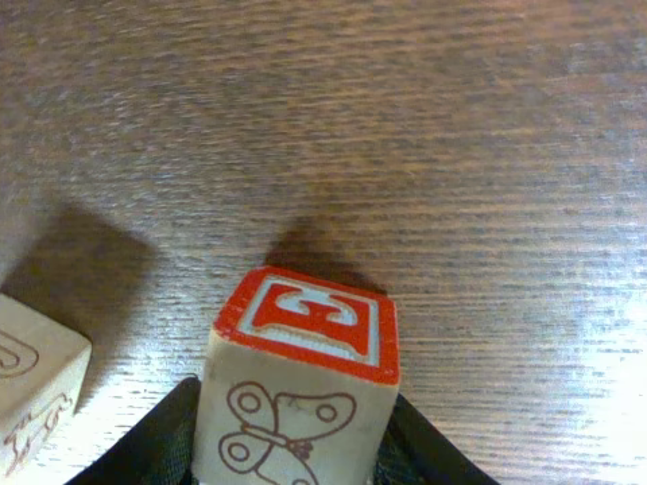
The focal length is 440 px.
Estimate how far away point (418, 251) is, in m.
0.086
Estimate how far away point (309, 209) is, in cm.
8.9
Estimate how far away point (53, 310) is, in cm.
11.1
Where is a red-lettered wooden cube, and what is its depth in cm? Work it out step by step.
Pixel: (301, 375)
Edges: (206, 370), (393, 401)
Apparent size = √((393 − 206)² + (401 − 370)²) = 190 px
Actual size ≈ 3.0 cm
Depth = focal length × actual size ÷ apparent size = 440 × 3.0 ÷ 190 = 6.9 cm
